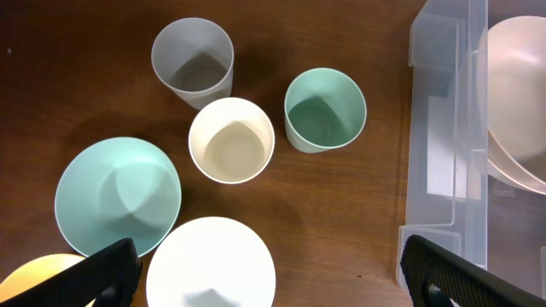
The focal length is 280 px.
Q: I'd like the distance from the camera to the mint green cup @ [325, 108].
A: I'd say 32.6cm.
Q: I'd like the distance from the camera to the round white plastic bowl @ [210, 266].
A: I'd say 29.7cm.
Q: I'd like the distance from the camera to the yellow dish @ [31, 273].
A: I'd say 26.8cm.
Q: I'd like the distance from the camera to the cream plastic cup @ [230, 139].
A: I'd say 32.5cm.
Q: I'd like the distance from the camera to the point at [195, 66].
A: I'd say 32.2cm.
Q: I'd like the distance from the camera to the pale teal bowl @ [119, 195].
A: I'd say 31.0cm.
